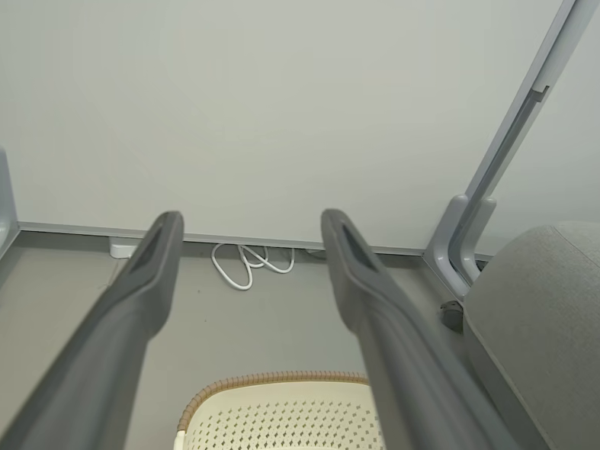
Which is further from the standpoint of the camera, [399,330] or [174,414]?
[174,414]

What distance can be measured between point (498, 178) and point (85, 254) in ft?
3.041

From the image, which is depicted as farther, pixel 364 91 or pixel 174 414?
pixel 364 91

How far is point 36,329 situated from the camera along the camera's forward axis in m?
0.597

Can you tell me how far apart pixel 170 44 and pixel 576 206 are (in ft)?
3.296

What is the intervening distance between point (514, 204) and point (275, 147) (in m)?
0.606

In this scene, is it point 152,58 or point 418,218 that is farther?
point 418,218

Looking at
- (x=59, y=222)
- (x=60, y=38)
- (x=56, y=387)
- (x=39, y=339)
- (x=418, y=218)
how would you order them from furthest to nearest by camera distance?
(x=418, y=218) > (x=59, y=222) > (x=39, y=339) > (x=60, y=38) > (x=56, y=387)

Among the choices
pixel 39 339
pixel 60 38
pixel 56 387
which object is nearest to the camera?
pixel 56 387

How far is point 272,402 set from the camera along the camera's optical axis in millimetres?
491

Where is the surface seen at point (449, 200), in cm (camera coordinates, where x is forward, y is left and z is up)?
(87.6, -33.8, 5.7)

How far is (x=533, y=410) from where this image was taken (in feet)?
1.845

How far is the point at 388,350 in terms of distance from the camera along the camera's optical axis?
64 mm

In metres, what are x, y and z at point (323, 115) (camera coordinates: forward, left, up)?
(0.685, -0.045, 0.205)

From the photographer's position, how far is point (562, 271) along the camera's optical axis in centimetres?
56.2

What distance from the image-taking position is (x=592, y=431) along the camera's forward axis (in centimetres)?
48.0

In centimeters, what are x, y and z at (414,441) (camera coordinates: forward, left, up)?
(5.5, -1.6, -3.0)

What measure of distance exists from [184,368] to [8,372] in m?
0.264

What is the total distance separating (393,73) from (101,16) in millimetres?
496

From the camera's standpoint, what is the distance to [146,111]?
24.02 inches

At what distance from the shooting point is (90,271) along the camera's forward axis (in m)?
0.728

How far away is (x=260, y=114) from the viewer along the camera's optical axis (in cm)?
65.8

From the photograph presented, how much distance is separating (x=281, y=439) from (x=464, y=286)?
1.814 ft
